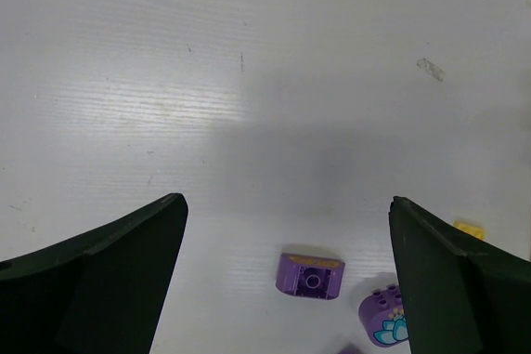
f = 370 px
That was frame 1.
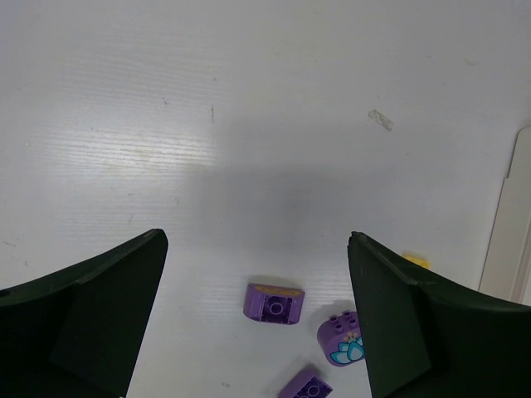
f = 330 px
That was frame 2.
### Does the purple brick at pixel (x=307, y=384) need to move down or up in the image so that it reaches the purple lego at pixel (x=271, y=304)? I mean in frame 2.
up

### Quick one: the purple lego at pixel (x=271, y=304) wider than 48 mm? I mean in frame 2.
no

